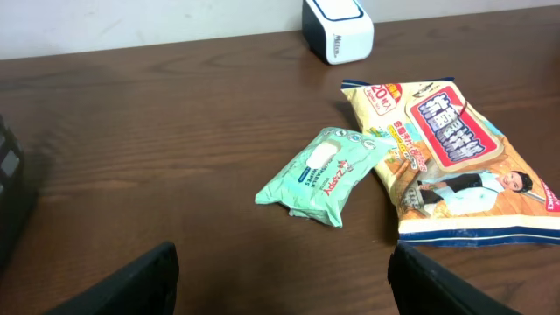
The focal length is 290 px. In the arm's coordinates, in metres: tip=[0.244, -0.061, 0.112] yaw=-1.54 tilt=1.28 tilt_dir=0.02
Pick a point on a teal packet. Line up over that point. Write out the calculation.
Teal packet: at (311, 185)
Where the gripper would land: below the picture
Gap right in the picture ≈ 0.029 m
Gap up in the picture ≈ 0.117 m
Picture right, in the arm's axes = (cos(yaw), sin(yaw)) = (cos(-1.54), sin(-1.54)) = (0.031, -1.000)
Picture up, in the arm's axes = (-sin(yaw), cos(yaw)) = (1.000, 0.031)
Move = gap right * picture right + gap up * picture up = 0.029 * (0.031, -1.000) + 0.117 * (1.000, 0.031) = (0.118, -0.025) m
Goal = tip + move = (0.244, -0.061) + (0.118, -0.025) = (0.362, -0.086) m
Distance to move = sqrt(0.118^2 + (-0.025)^2) = 0.121 m
Lined up already (within 0.02 m)? 0.121 >= 0.02, so no
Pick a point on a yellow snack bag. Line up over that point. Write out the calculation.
Yellow snack bag: at (473, 199)
Where the gripper would land: below the picture
Gap right in the picture ≈ 0.144 m
Gap up in the picture ≈ 0.085 m
Picture right, in the arm's axes = (cos(yaw), sin(yaw)) = (cos(-1.54), sin(-1.54)) = (0.031, -1.000)
Picture up, in the arm's axes = (-sin(yaw), cos(yaw)) = (1.000, 0.031)
Move = gap right * picture right + gap up * picture up = 0.144 * (0.031, -1.000) + 0.085 * (1.000, 0.031) = (0.089, -0.141) m
Goal = tip + move = (0.244, -0.061) + (0.089, -0.141) = (0.333, -0.202) m
Distance to move = sqrt(0.089^2 + (-0.141)^2) = 0.167 m
Lined up already (within 0.02 m)? 0.167 >= 0.02, so no
